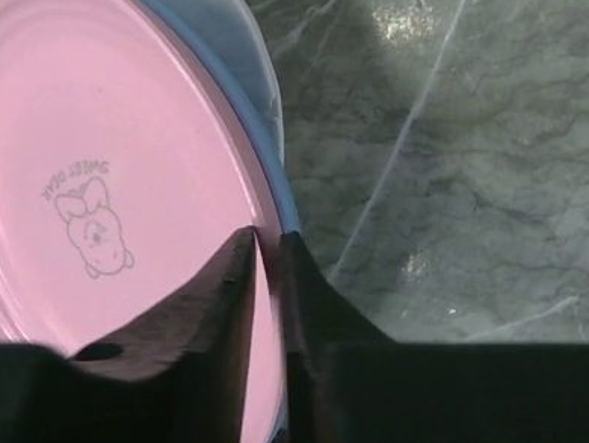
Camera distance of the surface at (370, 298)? 25.6cm.
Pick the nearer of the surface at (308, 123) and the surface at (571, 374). The surface at (571, 374).
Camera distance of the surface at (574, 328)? 22.6cm.
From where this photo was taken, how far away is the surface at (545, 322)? 22.9cm.
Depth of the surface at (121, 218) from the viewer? 21.1cm.
